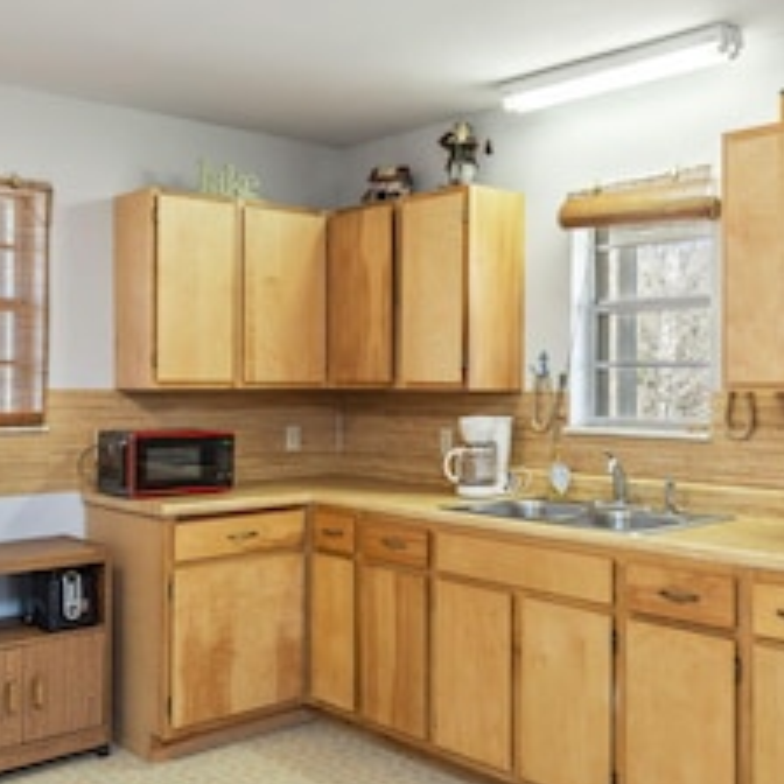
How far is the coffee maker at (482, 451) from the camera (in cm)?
425.8
